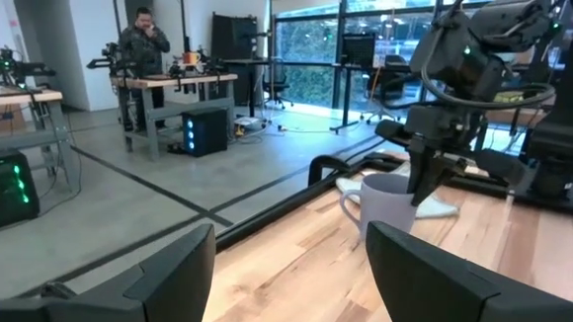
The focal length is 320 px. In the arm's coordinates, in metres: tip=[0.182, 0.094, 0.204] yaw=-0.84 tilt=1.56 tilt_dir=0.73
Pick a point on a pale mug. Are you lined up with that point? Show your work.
Pale mug: pixel (385, 202)
Spot straight below the gripper: below the image
Offset right in the image ≈ 0.168 m
Offset up in the image ≈ 0.312 m
Image right, in the arm's axes = (cos(yaw), sin(yaw)) = (cos(-0.84), sin(-0.84)) = (0.667, -0.745)
Image up, in the arm's axes = (-sin(yaw), cos(yaw)) = (0.745, 0.667)
Move = offset right · image right + offset up · image up = 0.168 · (0.667, -0.745) + 0.312 · (0.745, 0.667) = (0.344, 0.083) m
Target = tip + move = (0.182, 0.094) + (0.344, 0.083) = (0.526, 0.177) m
Distance to move = √(0.344² + 0.083²) = 0.354 m
Lined up (within 0.02 m)? 0.354 ≥ 0.02, so no
